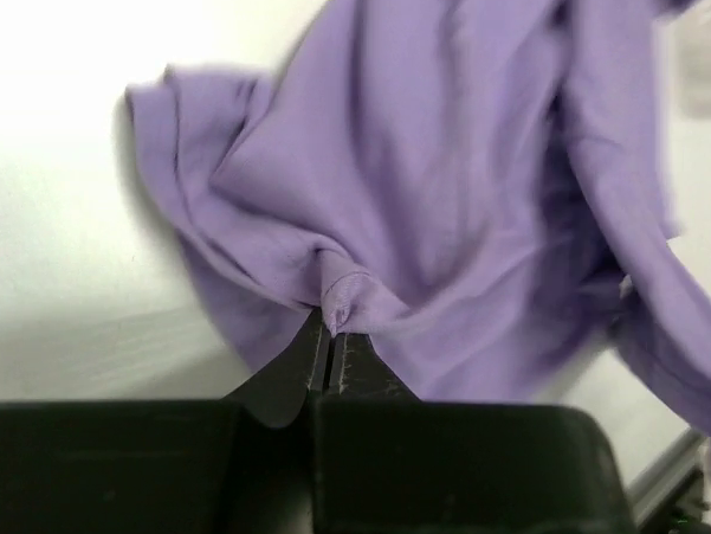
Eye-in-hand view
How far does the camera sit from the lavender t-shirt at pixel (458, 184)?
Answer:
8.6 in
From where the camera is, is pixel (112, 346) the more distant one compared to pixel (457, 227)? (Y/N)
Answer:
N
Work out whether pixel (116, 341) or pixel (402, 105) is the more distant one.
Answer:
pixel (402, 105)
